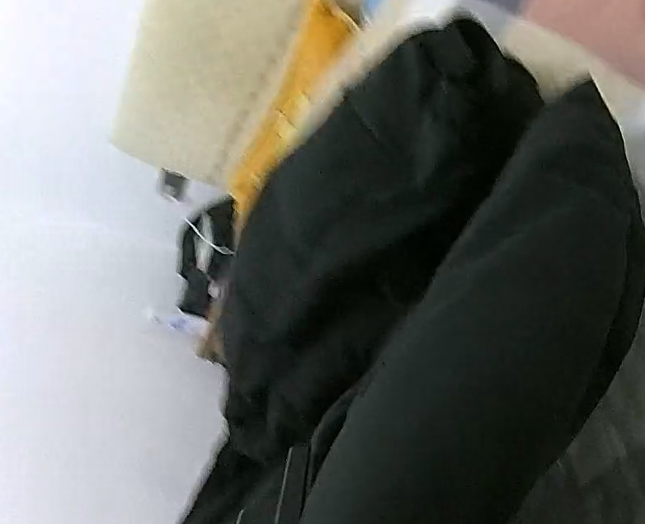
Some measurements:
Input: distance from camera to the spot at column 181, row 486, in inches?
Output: 56.1
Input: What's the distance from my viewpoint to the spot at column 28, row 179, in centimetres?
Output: 164.7
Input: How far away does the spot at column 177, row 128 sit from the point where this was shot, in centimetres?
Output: 139.0
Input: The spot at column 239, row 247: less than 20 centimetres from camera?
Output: No.
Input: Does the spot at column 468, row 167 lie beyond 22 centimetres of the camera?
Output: Yes.
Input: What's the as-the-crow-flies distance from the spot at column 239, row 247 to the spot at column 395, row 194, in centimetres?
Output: 17.4
